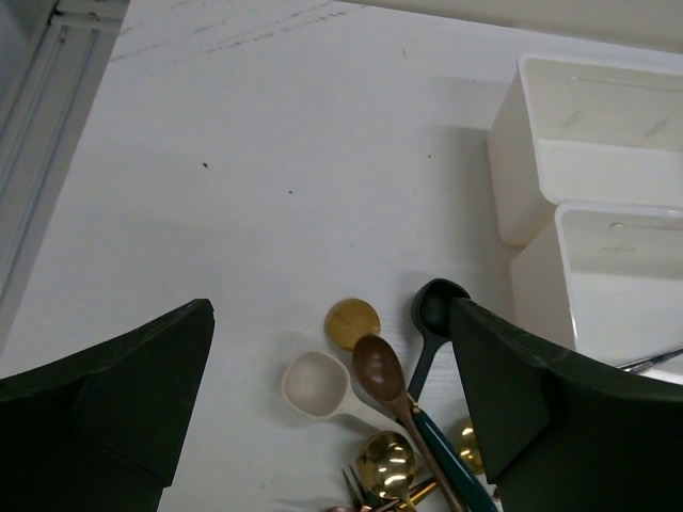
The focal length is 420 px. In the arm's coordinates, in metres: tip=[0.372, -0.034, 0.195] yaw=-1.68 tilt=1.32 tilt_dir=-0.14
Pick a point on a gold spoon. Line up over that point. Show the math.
Gold spoon: pixel (387, 464)
Where the gripper would land: (313, 382)
Gap right in the picture ≈ 0.048 m
Gap up in the picture ≈ -0.056 m
Picture right, in the arm's axes = (cos(yaw), sin(yaw)) = (cos(-1.68), sin(-1.68)) = (-0.109, -0.994)
Picture up, in the arm's axes = (-sin(yaw), cos(yaw)) = (0.994, -0.109)
Move = gap right × picture right + gap up × picture up = 0.048 × (-0.109, -0.994) + (-0.056) × (0.994, -0.109) = (-0.061, -0.042) m
New position = tip + move = (0.372, -0.034) + (-0.061, -0.042) = (0.311, -0.076) m
Length of the move = √((-0.061)² + (-0.042)²) = 0.074 m
Already lined up (within 0.02 m)? 0.074 ≥ 0.02, so no
